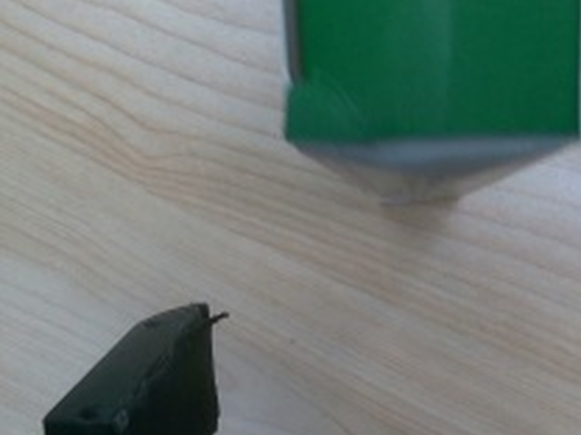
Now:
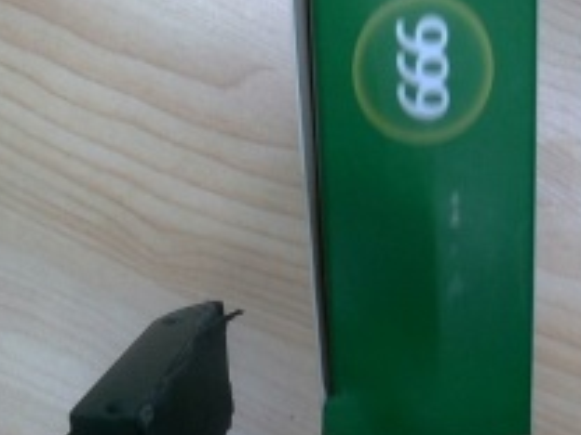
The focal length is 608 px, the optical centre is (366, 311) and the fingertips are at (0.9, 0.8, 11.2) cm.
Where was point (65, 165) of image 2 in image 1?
[47, 59]
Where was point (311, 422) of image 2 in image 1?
[315, 346]
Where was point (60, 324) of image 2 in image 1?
[41, 236]
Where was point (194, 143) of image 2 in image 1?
[186, 32]
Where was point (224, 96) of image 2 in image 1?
out of view
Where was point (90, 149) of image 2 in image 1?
[74, 40]
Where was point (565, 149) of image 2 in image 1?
out of view
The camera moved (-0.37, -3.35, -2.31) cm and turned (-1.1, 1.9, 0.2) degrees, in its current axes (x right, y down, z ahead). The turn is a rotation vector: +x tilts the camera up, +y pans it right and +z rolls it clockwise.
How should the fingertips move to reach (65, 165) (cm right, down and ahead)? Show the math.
Same point in image 1: (47, 59)
Lens distortion: small
Without the rotation = (47, 59) rotated by (1.1, -1.9, -0.2) degrees = (17, 42)
Disparity in y = 42 − 165 = -123 px
Pixels from centre = 42 − 311 = -269 px
Depth = (focal length × move down − pixels from centre × move ahead) ÷ disparity = (608 × (-3.35) − (-269) × (-2.31)) ÷ (-123) = (-2036.8 − 621.39) ÷ (-123) = -2658.19 ÷ (-123) = 21.6 cm
Right of the camera = (x − centre x) × depth ÷ focal length = (65 − 366) × 21.6 ÷ 608 = -10.7 cm
Down from the camera = (y − centre y) × depth ÷ focal length = (165 − 311) × 21.6 ÷ 608 = -5.2 cm
Offset = (right, down, depth) − fingertips = (-10.7, -5.2, 21.6) − (0.9, 0.8, 11.2) = (-11.6, -6.0, 10.4) cm
Between the fingers? no
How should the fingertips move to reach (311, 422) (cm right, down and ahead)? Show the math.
Same point in image 1: (315, 346)
Lens distortion: small
Without the rotation = (315, 346) rotated by (1.1, -1.9, -0.2) degrees = (295, 335)
Disparity in y = 335 − 422 = -87 px
Pixels from centre = 335 − 311 = 24 px
Depth = (focal length × move down − pixels from centre × move ahead) ÷ disparity = (608 × (-3.35) − 24 × (-2.31)) ÷ (-87) = (-2036.8 − (-55.44)) ÷ (-87) = -1981.36 ÷ (-87) = 22.8 cm
Right of the camera = (x − centre x) × depth ÷ focal length = (311 − 366) × 22.8 ÷ 608 = -2.1 cm
Down from the camera = (y − centre y) × depth ÷ focal length = (422 − 311) × 22.8 ÷ 608 = 4.2 cm
Offset = (right, down, depth) − fingertips = (-2.1, 4.2, 22.8) − (0.9, 0.8, 11.2) = (-3.0, 3.4, 11.6) cm
Between the fingers? no
